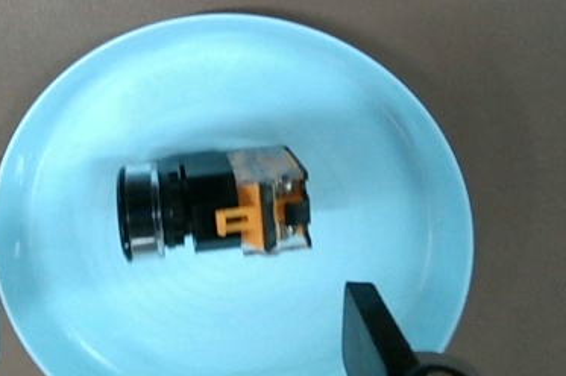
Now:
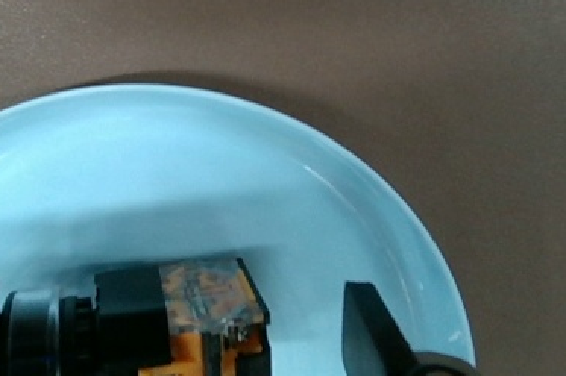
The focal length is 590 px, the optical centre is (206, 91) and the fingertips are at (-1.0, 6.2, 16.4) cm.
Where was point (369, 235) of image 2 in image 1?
[389, 125]
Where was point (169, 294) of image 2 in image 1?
[234, 166]
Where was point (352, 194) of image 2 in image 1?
[377, 94]
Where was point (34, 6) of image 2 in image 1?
out of view
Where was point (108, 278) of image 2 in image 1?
[191, 157]
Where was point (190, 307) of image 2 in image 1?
[250, 171]
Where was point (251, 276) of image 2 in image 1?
[295, 155]
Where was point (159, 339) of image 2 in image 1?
[229, 190]
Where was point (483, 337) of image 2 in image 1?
[480, 202]
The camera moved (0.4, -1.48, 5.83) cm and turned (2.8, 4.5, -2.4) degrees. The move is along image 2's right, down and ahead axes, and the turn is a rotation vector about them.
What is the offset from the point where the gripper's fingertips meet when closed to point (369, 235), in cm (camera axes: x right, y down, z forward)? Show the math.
Same point in image 1: (389, 125)
Lens distortion: small
With the camera's turn undone = (389, 125) rotated by (-2.8, -4.5, 2.4) degrees = (338, 160)
Disparity in y = 160 - 235 = -75 px
Pixels from centre = 160 - 91 = 69 px
Depth = (focal length × move down - pixels from centre × move ahead) / disparity = (590 × (-1.48) - 69 × 5.83) / (-75) = (-873.2 - 402.27) / (-75) = -1275.47 / (-75) = 17.0 cm
Right of the camera = (x - centre x) × depth / focal length = (369 - 206) × 17.0 / 590 = 4.7 cm
Down from the camera = (y - centre y) × depth / focal length = (235 - 91) × 17.0 / 590 = 4.1 cm
From the fingertips = (right, down, depth) - fingertips = (4.7, 4.1, 17.0) - (-1.0, 6.2, 16.4) = (5.7, -2.1, 0.6) cm
Would the fingertips close on that exact spot? no
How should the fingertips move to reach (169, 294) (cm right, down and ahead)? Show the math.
Same point in image 1: (234, 166)
Lens distortion: small
With the camera's turn undone = (234, 166) rotated by (-2.8, -4.5, 2.4) degrees = (184, 196)
Disparity in y = 196 - 294 = -98 px
Pixels from centre = 196 - 91 = 105 px
Depth = (focal length × move down - pixels from centre × move ahead) / disparity = (590 × (-1.48) - 105 × 5.83) / (-98) = (-873.2 - 612.15) / (-98) = -1485.35 / (-98) = 15.2 cm
Right of the camera = (x - centre x) × depth / focal length = (169 - 206) × 15.2 / 590 = -1.0 cm
Down from the camera = (y - centre y) × depth / focal length = (294 - 91) × 15.2 / 590 = 5.2 cm
From the fingertips = (right, down, depth) - fingertips = (-1.0, 5.2, 15.2) - (-1.0, 6.2, 16.4) = (0.0, -1.0, -1.2) cm
Would the fingertips close on that exact spot? maybe
